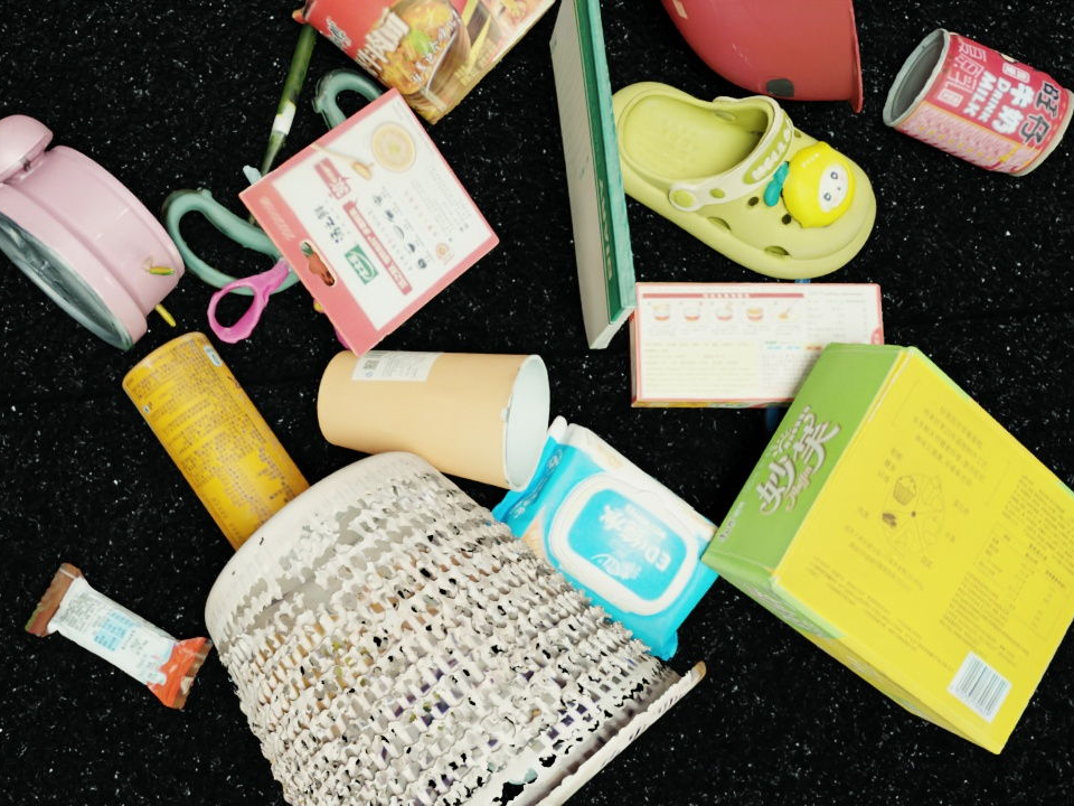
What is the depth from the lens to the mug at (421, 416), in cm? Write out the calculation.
Opposite edges: (317, 416), (548, 423)
Physical size across the view ≈ 13.6 cm
Size in pixels = √((548 − 317)² + (423 − 416)²) = 231 px
Focal length ≈ 1030 px
Depth = focal length × physical size ÷ size in pixels = 1030 × 13.6 ÷ 231 = 60.6 cm
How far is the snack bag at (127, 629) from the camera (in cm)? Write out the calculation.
Opposite edges: (43, 595), (195, 677)
Physical size across the view ≈ 10.3 cm
Size in pixels = √((195 − 43)² + (677 − 595)²) = 173 px
Depth = focal length × physical size ÷ size in pixels = 1030 × 10.3 ÷ 173 = 61.3 cm
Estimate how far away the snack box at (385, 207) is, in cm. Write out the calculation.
Opposite edges: (315, 141), (429, 301)
Physical size across the view ≈ 11.6 cm
Size in pixels = √((429 − 315)² + (301 − 141)²) = 196 px
Depth = focal length × physical size ÷ size in pixels = 1030 × 11.6 ÷ 196 = 61.0 cm
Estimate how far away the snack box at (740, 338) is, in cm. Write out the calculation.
Opposite edges: (629, 341), (883, 341)
Physical size across the view ≈ 16.1 cm
Size in pixels = 883 − 629 = 254 px
Depth = focal length × physical size ÷ size in pixels = 1030 × 16.1 ÷ 254 = 65.3 cm
